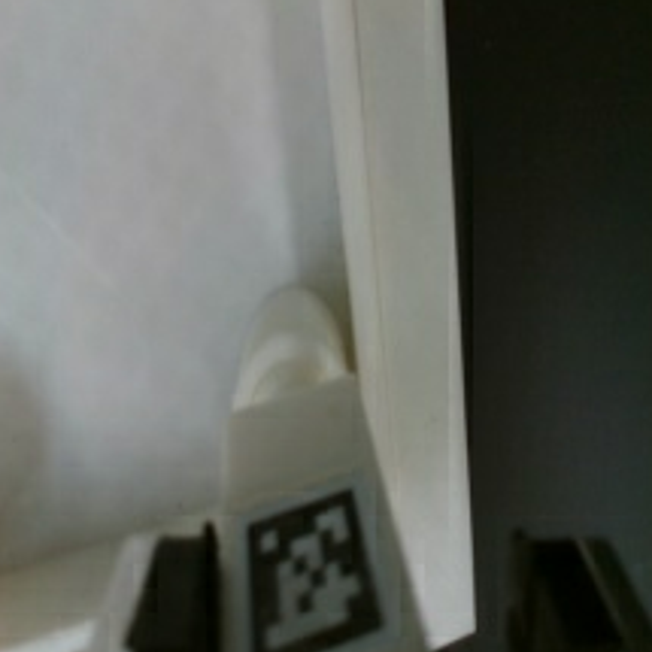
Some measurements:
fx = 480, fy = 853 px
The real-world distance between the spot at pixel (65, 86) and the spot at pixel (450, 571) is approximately 13.3 cm.
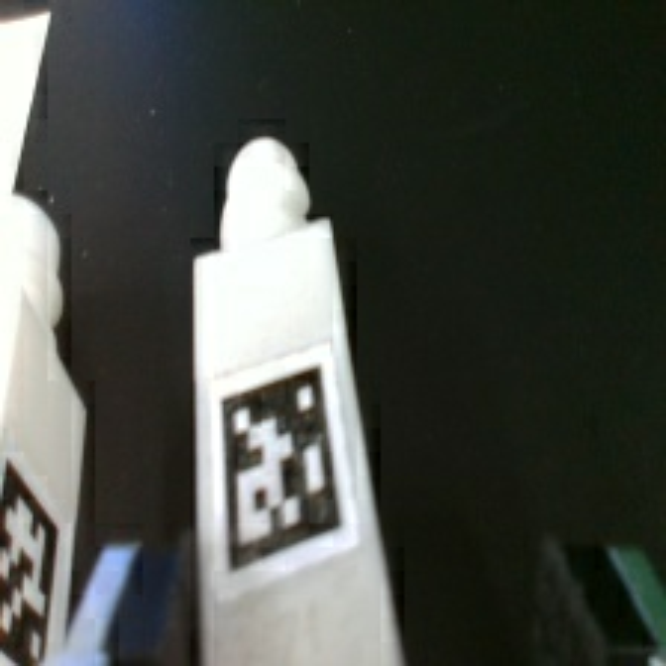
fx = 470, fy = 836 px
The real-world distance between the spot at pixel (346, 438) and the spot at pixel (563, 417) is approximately 6.2 cm.
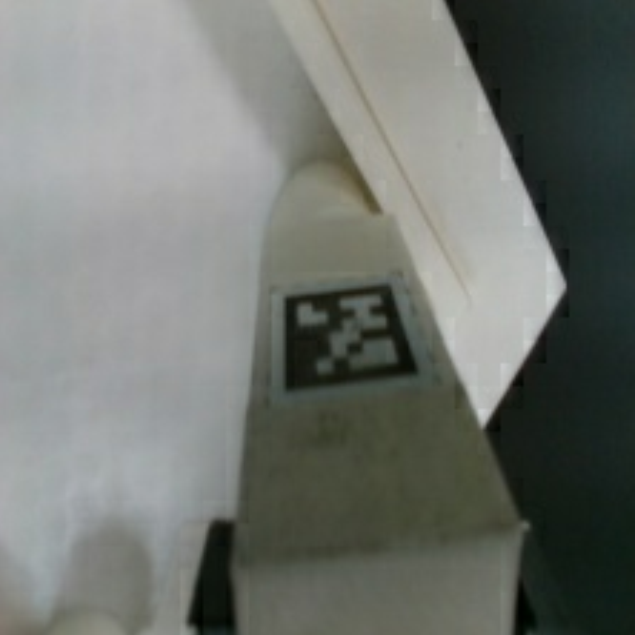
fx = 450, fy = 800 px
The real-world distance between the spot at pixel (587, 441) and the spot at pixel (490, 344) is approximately 7.9 cm.
